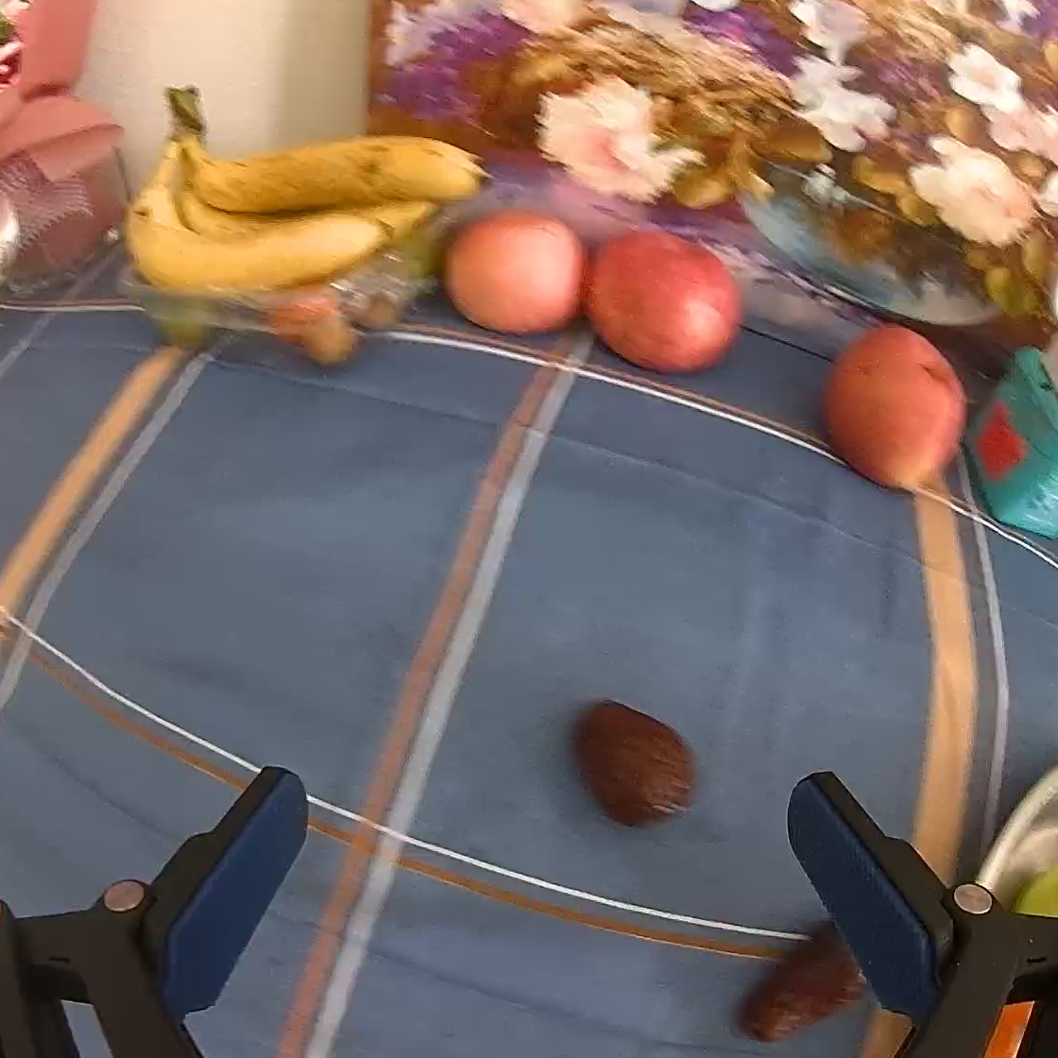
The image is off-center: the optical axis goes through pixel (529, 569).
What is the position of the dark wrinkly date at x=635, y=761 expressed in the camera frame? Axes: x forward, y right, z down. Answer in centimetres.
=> (16.5, 2.8, 4.8)
